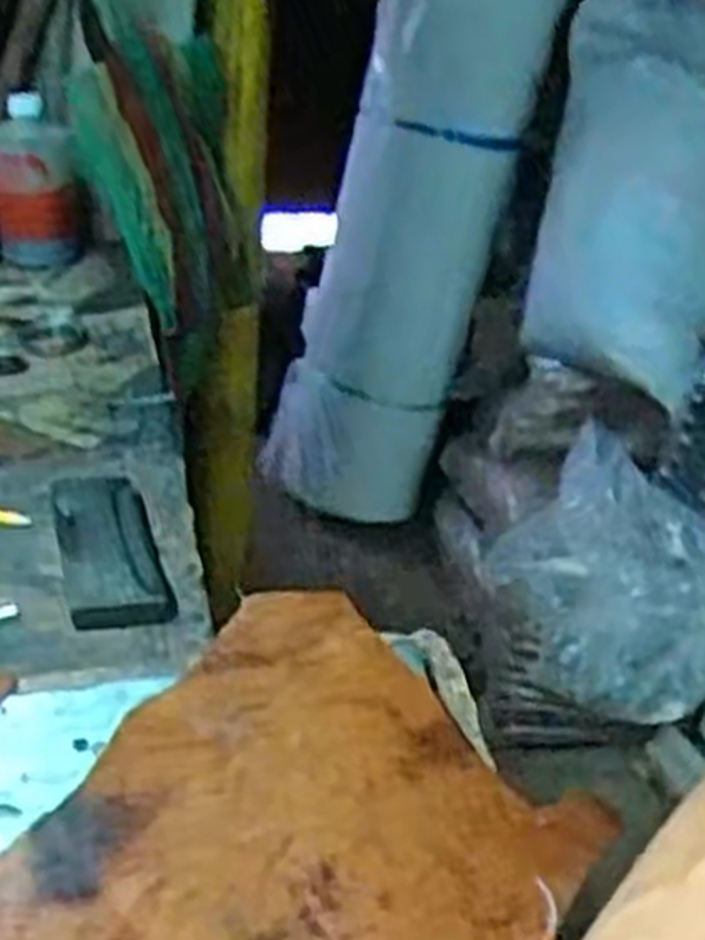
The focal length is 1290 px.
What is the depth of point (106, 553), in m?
0.763
